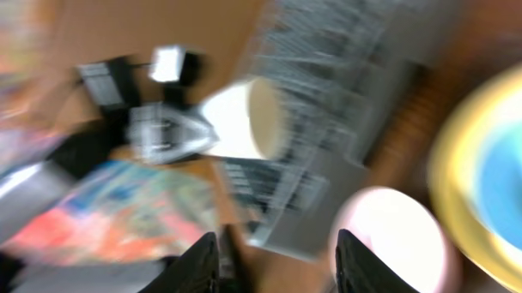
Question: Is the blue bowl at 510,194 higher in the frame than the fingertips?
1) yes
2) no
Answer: 1

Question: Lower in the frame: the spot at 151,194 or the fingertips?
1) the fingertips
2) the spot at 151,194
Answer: 1

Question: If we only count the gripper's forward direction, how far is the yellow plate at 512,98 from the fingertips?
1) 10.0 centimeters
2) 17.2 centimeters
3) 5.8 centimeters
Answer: 2

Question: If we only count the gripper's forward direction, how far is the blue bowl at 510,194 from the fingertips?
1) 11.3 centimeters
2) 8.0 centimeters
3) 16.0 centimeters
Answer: 1

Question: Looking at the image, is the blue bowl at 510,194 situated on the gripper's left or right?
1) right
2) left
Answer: 1

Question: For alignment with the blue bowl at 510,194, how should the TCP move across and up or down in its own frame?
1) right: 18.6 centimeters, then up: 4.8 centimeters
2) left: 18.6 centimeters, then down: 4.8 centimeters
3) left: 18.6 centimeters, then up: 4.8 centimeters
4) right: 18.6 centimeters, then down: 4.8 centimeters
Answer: 4

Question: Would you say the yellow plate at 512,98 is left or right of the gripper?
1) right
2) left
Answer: 1

